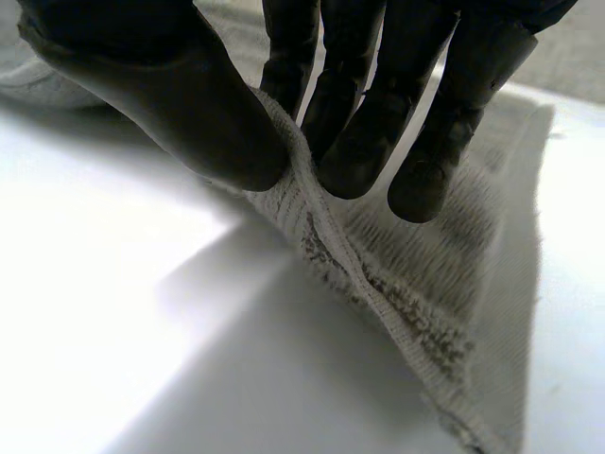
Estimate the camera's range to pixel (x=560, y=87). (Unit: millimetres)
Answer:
517
